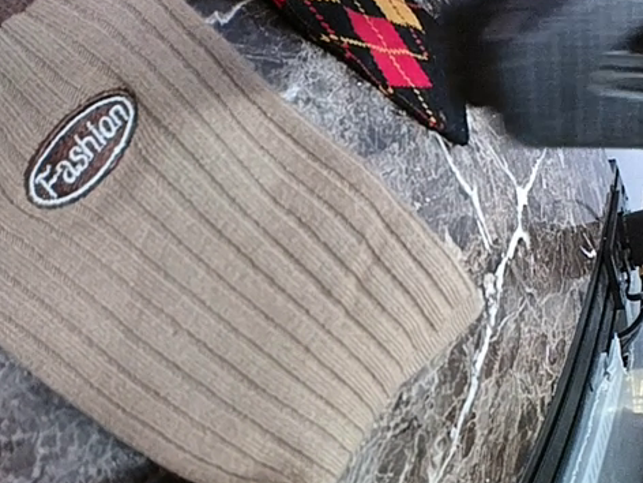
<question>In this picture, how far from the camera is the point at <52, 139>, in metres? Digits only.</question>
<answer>0.08</answer>
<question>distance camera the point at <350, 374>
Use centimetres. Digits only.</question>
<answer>12</answer>
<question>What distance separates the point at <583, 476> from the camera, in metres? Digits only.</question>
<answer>0.27</answer>
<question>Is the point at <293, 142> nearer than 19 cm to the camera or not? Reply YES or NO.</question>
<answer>YES.</answer>
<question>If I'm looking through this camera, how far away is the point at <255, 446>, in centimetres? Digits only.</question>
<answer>10</answer>
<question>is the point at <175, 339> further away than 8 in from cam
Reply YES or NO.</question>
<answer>NO.</answer>
